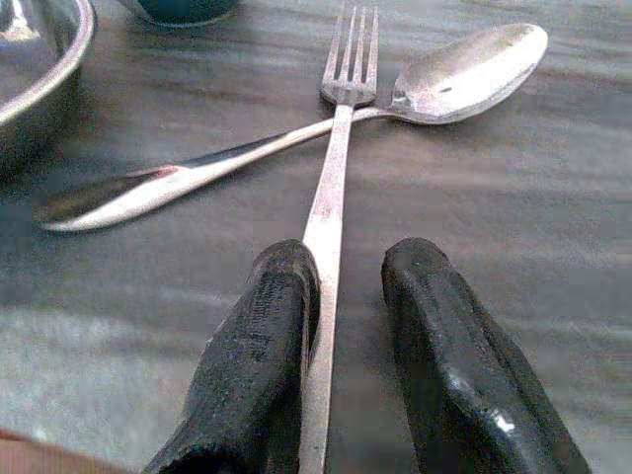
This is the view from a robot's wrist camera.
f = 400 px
Need depth of point (356, 171) from the camera. No need to be exact.
Maybe 13 cm.
Let me check the distance from the fork at (336, 168) to the spoon at (464, 73). No need to be exact.
~7 cm
11 cm — is the spoon at (464, 73) closer than that to the camera? (Y/N)
N
How much farther off is point (91, 295) than point (204, 362)? No need to be exact.
It's 4 cm farther away.
Distance of the fork at (336, 168) from the lens? No need to be exact.
Around 13 cm.
How far is point (91, 295) from point (204, 362)? No need to be exact.
About 5 cm apart.
Point (230, 231) and point (246, 129): which one is nearer to the camera?
Closer: point (230, 231)
